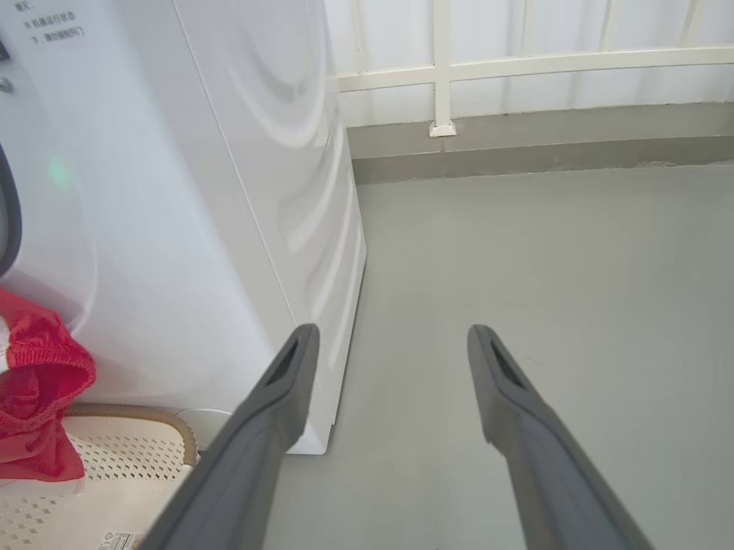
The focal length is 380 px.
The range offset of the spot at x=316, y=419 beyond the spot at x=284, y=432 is 342 mm.
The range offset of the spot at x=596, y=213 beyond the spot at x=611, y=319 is 242 mm.
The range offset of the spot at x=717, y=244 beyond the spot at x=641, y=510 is 320 mm.
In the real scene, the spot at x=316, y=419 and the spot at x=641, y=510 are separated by 367 mm, point to point.
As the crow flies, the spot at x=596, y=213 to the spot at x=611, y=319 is 341 mm.
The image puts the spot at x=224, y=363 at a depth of 339 mm.
